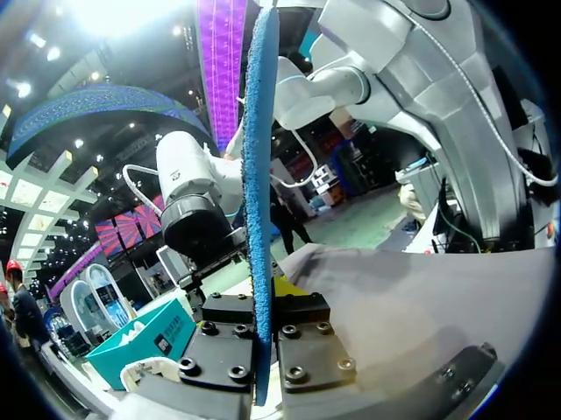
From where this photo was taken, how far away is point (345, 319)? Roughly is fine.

27 cm

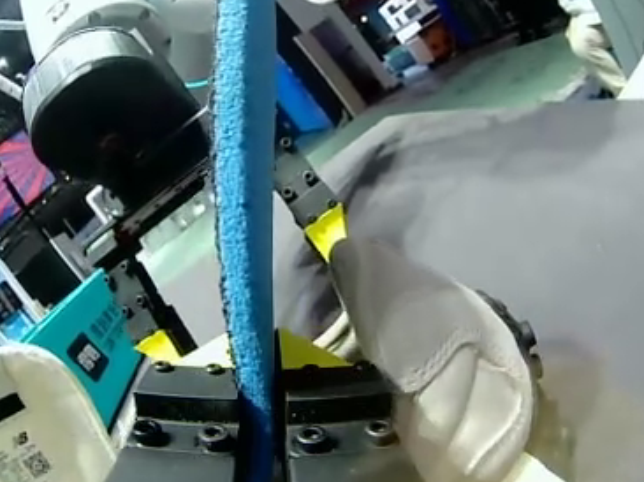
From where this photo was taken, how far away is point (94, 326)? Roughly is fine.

44 cm

